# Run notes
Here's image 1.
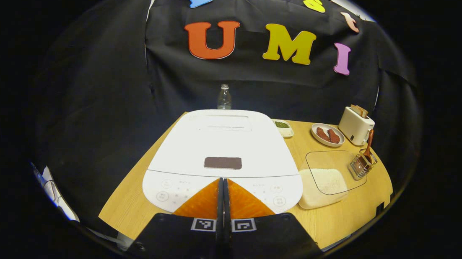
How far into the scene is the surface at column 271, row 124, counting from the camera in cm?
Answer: 26.6
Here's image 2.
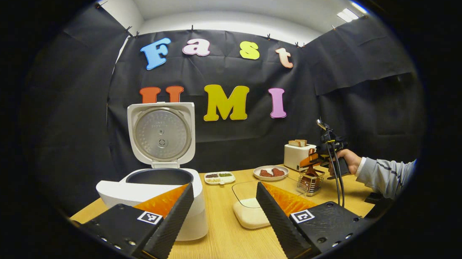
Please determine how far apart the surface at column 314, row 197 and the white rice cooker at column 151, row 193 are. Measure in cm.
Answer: 48.2
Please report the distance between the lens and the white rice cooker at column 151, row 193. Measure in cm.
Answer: 16.4
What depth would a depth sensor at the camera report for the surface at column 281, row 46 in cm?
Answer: 94.9
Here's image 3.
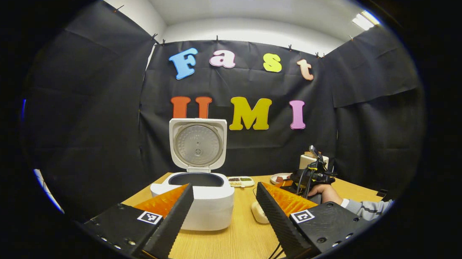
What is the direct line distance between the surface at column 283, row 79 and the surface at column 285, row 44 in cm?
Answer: 52.2
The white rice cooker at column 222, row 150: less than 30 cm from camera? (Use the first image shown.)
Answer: yes
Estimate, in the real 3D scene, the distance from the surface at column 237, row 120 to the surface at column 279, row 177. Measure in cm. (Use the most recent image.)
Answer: 52.9
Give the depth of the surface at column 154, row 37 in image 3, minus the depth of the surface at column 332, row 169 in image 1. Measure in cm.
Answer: 43.8
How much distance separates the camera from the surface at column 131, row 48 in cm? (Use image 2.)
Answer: 64.0
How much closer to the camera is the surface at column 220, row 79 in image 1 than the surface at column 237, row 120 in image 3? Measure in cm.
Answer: 28.3
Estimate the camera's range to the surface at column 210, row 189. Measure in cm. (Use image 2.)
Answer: 50.6
